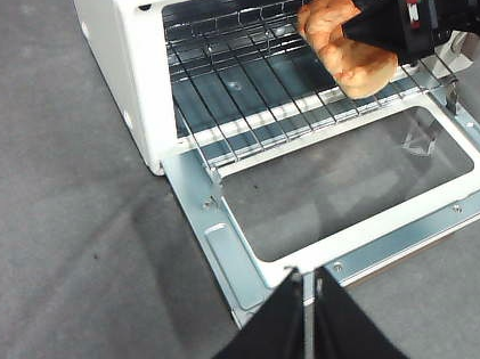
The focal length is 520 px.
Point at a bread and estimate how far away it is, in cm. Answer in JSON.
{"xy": [363, 67], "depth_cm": 43.9}
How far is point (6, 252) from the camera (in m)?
0.405
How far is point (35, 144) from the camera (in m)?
0.468
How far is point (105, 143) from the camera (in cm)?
47.9
